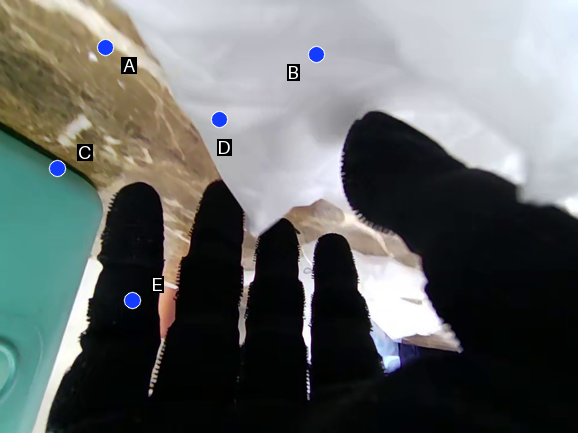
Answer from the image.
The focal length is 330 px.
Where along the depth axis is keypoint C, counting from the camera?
0.174 metres.
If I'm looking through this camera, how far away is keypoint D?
0.114 metres.
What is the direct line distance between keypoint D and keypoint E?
0.066 metres.
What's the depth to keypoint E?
0.090 metres.
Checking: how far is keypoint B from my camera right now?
0.092 metres.
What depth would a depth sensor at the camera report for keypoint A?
0.098 metres.
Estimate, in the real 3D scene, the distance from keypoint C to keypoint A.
0.107 metres.
